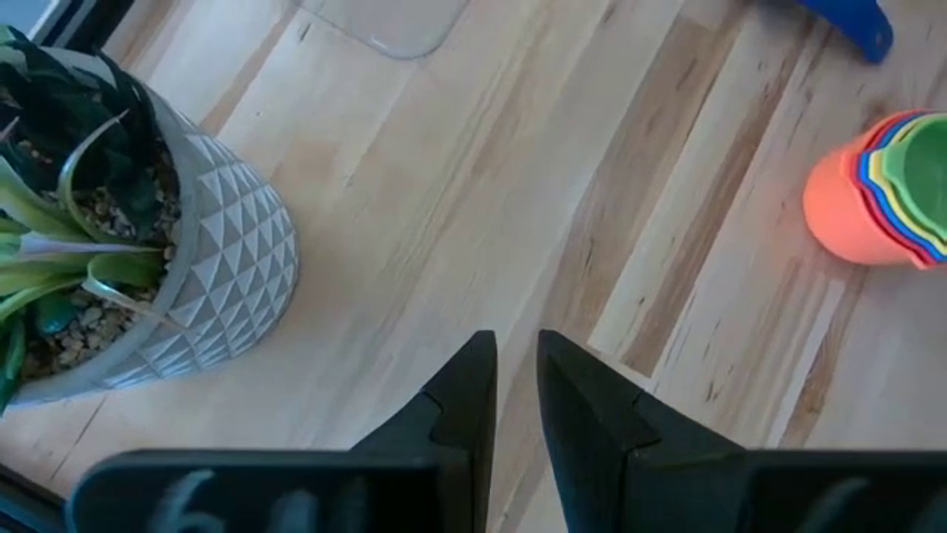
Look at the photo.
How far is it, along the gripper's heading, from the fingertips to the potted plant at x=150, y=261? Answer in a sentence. Depth-wise, along the approach, the potted plant at x=150, y=261 lies in front of the fingers by 6.5 centimeters.
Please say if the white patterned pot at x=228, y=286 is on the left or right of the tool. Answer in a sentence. To bring the tool in line with the white patterned pot at x=228, y=286, nudge it left.
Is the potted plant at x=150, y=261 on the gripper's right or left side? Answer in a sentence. The side of the gripper that the potted plant at x=150, y=261 is on is the left.
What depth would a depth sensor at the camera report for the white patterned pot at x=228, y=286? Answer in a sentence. The camera's distance to the white patterned pot at x=228, y=286 comes out to 20.2 centimeters.
